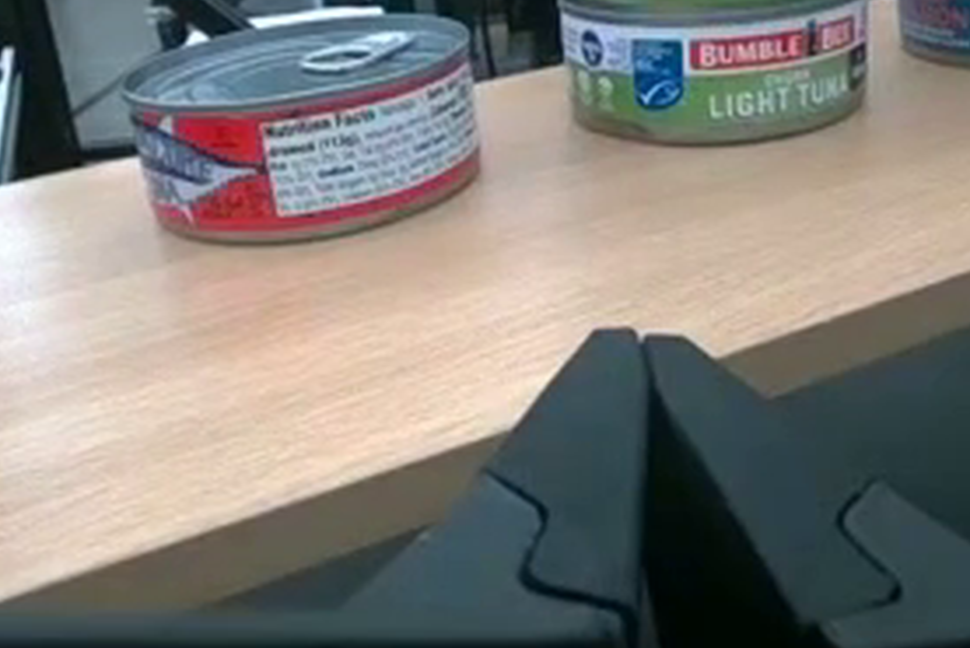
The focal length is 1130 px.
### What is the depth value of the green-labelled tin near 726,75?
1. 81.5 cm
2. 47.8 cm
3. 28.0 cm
3. 28.0 cm

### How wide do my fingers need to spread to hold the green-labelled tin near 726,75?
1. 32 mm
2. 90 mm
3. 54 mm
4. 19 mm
1. 32 mm

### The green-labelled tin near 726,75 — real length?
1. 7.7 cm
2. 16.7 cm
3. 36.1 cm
1. 7.7 cm

